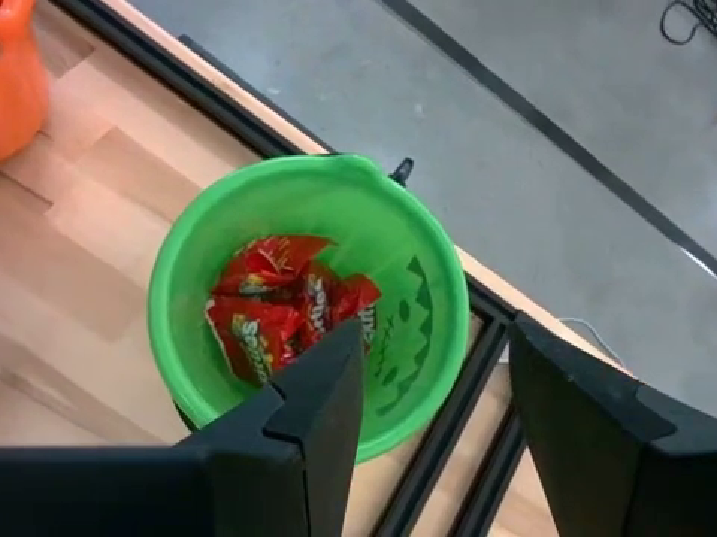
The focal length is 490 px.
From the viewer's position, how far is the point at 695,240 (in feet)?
5.351

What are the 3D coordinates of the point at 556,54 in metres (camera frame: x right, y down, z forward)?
(0.723, -0.784, 1.711)

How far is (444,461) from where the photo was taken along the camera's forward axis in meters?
0.371

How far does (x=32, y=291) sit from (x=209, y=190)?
182mm

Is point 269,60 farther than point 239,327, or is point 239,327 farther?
point 269,60

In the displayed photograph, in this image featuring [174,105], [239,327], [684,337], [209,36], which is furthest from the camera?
[684,337]

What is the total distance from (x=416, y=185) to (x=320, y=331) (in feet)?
3.713

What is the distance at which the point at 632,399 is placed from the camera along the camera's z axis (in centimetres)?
6.6

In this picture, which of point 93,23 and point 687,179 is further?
point 687,179

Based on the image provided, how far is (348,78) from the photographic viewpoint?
1.466 m

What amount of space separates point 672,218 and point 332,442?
1932 mm

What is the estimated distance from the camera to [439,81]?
5.071ft

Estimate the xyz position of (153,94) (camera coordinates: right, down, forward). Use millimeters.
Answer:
(-167, -143, 414)

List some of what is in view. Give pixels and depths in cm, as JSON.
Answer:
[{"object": "green pail", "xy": [421, 319], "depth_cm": 31.5}]

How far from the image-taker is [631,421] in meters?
0.060

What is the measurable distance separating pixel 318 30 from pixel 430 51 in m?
0.366

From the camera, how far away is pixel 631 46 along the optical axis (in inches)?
71.66

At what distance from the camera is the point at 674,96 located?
180.8 centimetres
